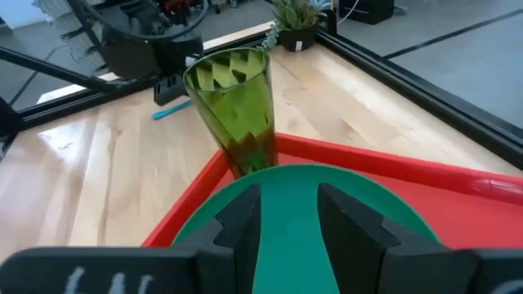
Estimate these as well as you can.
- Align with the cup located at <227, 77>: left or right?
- left
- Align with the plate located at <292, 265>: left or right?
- right
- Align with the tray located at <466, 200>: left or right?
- right
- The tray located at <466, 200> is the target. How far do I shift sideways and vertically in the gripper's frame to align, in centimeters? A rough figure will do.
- right 21 cm; down 10 cm
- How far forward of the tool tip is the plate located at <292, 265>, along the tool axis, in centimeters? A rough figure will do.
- about 11 cm
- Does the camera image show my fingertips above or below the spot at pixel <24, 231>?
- above
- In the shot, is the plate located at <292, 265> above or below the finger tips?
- below
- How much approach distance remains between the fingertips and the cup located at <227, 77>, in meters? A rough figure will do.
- about 0.22 m
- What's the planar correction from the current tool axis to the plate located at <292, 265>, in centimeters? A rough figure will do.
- right 2 cm; down 14 cm
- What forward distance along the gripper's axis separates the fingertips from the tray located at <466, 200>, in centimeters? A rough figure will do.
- about 15 cm
